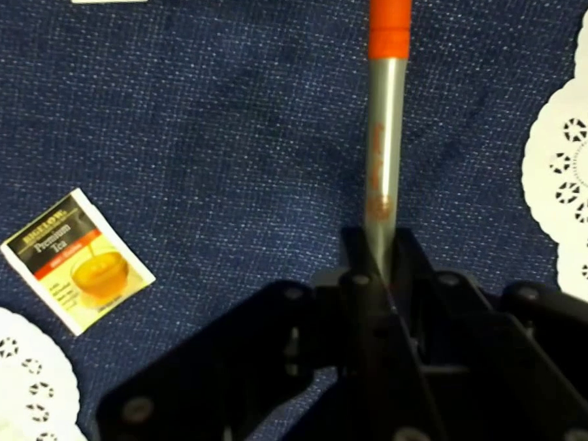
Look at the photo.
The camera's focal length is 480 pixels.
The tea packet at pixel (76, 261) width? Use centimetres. Something like 6.2 cm.
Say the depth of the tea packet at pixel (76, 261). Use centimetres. Looks like 25.3 cm.
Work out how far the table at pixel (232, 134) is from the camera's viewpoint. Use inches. It's roughly 9.4 in from the lens.
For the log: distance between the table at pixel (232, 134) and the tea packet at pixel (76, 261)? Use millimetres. It comes to 107 mm.
